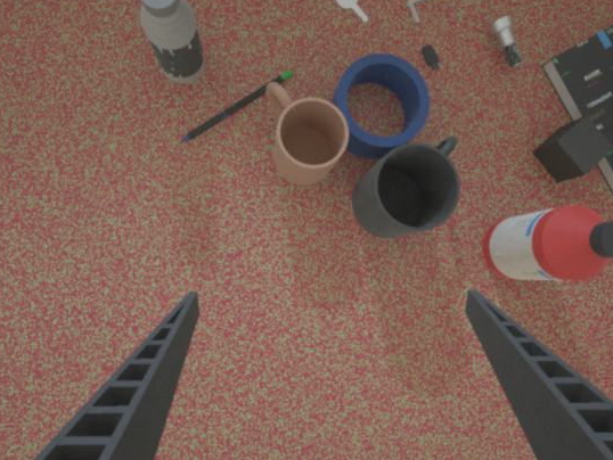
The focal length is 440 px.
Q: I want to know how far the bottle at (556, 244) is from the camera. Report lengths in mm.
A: 385 mm.
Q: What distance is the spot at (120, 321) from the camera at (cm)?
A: 44.6 cm.
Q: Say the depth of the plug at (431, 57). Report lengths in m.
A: 0.504 m.
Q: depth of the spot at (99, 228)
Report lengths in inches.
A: 17.8 in.
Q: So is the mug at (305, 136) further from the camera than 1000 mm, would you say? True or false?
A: False.
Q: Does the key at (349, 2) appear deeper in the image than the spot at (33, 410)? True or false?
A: True.
